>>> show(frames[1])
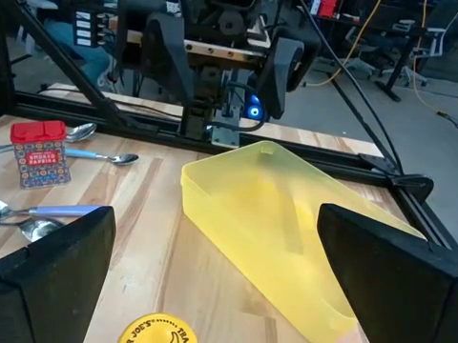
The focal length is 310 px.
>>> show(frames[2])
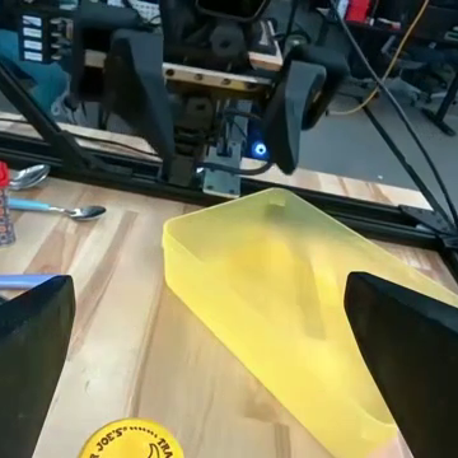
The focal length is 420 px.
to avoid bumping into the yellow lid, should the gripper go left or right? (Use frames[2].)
Right
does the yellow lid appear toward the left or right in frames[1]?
Left
